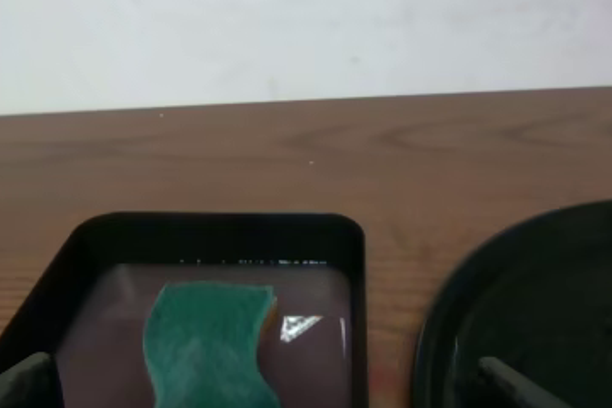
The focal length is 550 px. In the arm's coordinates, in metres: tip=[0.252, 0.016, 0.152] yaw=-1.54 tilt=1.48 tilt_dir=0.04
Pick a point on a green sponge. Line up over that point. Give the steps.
Green sponge: at (209, 383)
Going straight down, the gripper lands: below the image
Gap right in the image ~ -0.036 m
Gap up in the image ~ 0.113 m
Image right, in the arm's axes = (cos(yaw), sin(yaw)) = (cos(-1.54), sin(-1.54)) = (0.031, -1.000)
Image up, in the arm's axes = (-sin(yaw), cos(yaw)) = (1.000, 0.031)
Move = gap right * image right + gap up * image up = -0.036 * (0.031, -1.000) + 0.113 * (1.000, 0.031) = (0.112, 0.040) m
Goal = tip + move = (0.252, 0.016) + (0.112, 0.040) = (0.364, 0.056) m
Distance to move = sqrt(0.112**2 + 0.040**2) = 0.119 m
Lined up before the move (within 0.02 m)? 0.119 >= 0.02, so no
